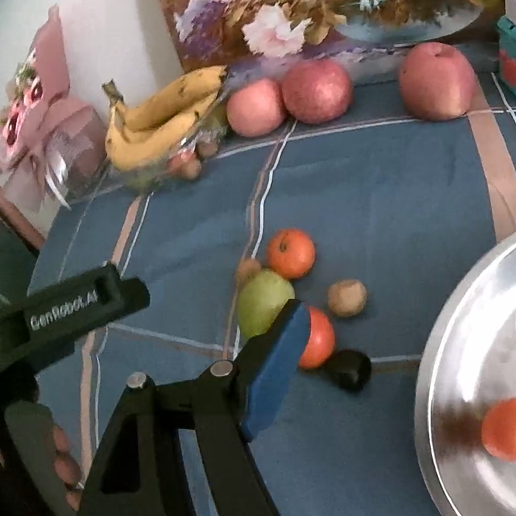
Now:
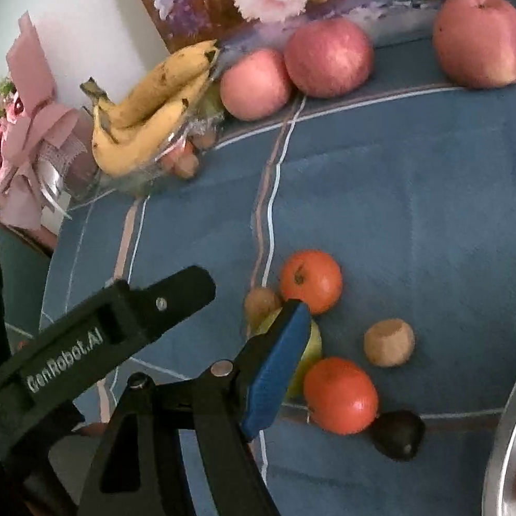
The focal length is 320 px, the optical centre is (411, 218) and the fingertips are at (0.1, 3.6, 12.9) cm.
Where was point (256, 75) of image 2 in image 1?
[257, 100]
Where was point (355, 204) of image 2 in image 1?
[329, 199]
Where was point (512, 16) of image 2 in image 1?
[461, 63]
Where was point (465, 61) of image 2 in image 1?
[421, 98]
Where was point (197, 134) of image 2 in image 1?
[204, 143]
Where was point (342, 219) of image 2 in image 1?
[318, 211]
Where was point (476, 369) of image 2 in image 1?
[415, 322]
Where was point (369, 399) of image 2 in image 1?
[327, 341]
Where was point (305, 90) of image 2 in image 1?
[296, 115]
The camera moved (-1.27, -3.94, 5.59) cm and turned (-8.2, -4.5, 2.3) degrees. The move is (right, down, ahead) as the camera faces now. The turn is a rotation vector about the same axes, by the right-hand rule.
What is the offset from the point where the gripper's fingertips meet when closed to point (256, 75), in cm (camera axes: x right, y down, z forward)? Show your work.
In image 1: (257, 100)
Lens distortion: too large to triangulate
Depth by eye: about 23.3 cm
Right of the camera: about -13.5 cm
Down from the camera: about -12.5 cm
Offset = (right, down, depth) - fingertips = (-13.5, -12.5, 23.3) - (0.1, 3.6, 12.9) = (-13.6, -16.1, 10.4) cm
Would the fingertips close on that exact spot? no
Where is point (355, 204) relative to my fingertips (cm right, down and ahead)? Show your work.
In image 1: (329, 199)
Lens distortion: small
Corrected for the turn = (329, 199) rotated by (8.2, 4.5, -2.3) degrees = (352, 156)
Parallax in y = 156 - 204 = -48 px
Pixels from centre = 156 - 218 = -62 px
Depth = (focal length * move down - pixels from centre * move ahead) / parallax = (320 * (-3.94) - (-62) * 5.59) / (-48) = (-1260.8 - (-346.58)) / (-48) = -914.22 / (-48) = 19.0 cm
Right of the camera = (x - centre x) * depth / focal length = (355 - 411) * 19.0 / 320 = -3.3 cm
Down from the camera = (y - centre y) * depth / focal length = (204 - 218) * 19.0 / 320 = -0.8 cm
Offset = (right, down, depth) - fingertips = (-3.3, -0.8, 19.0) - (0.1, 3.6, 12.9) = (-3.4, -4.4, 6.1) cm
Would the fingertips close on that exact spot? no
